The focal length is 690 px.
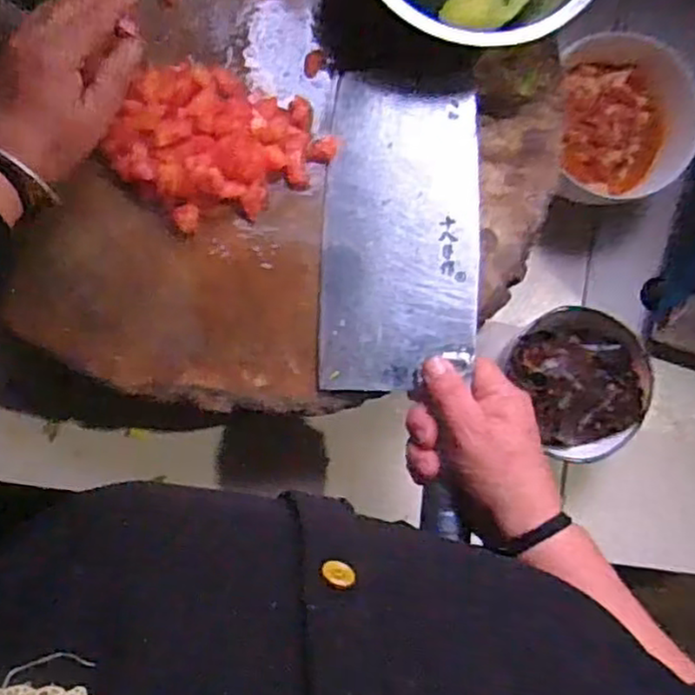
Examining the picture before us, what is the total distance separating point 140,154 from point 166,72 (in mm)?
55

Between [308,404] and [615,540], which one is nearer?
[308,404]

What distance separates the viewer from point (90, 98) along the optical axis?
15.32 inches

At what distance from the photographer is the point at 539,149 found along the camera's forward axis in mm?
513

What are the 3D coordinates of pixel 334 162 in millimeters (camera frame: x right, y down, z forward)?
(-13, -121, 477)

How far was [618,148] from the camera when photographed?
613mm

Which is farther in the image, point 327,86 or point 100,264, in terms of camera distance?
point 327,86

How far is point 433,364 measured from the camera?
0.448m

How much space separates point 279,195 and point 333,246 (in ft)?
0.159

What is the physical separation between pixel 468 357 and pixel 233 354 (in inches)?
5.81

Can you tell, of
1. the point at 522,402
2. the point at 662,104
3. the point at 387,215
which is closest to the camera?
the point at 522,402

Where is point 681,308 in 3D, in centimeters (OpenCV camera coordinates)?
(25.2, -2.7, 60.9)

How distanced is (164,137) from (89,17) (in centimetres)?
7.9

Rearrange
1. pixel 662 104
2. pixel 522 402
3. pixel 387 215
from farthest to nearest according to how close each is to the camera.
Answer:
pixel 662 104 > pixel 387 215 > pixel 522 402

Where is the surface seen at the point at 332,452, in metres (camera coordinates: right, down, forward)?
(-0.015, 0.085, 0.563)

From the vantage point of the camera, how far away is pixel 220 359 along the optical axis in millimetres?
450

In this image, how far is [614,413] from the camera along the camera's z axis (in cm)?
57.9

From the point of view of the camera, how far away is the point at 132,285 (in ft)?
1.445

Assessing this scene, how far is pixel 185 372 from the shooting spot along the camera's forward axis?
0.444 metres

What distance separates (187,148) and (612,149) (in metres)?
0.352

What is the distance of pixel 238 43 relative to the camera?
0.466 metres

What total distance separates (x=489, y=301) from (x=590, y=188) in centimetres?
16.6

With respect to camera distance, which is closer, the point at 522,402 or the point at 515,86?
the point at 522,402
